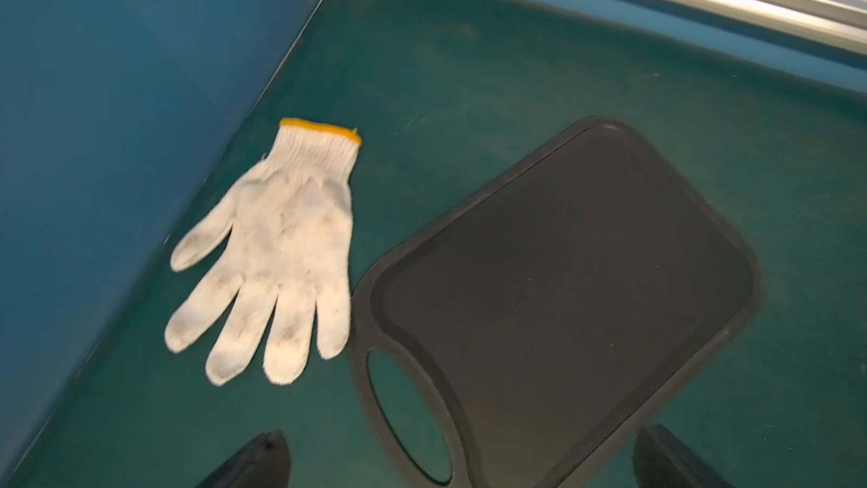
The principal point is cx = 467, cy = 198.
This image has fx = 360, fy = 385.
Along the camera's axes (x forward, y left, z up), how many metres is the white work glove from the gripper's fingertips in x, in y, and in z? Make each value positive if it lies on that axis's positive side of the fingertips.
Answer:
(0.193, 0.144, 0.037)
